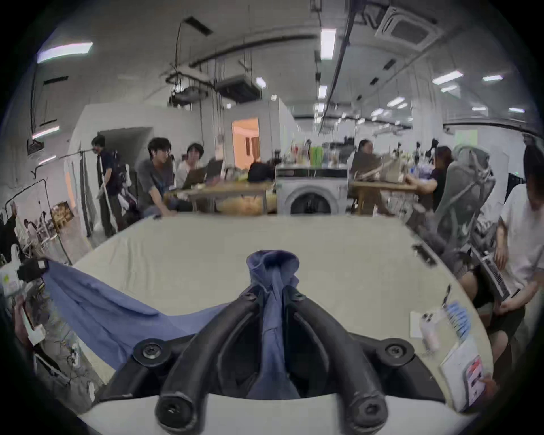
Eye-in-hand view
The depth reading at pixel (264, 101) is 5.12 metres.
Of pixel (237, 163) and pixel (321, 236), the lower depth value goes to pixel (321, 236).
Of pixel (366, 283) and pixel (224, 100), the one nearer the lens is pixel (366, 283).
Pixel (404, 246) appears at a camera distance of 0.60 metres.
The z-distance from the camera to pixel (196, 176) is 1.28 metres.
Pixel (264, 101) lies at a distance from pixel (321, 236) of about 6.30 metres.
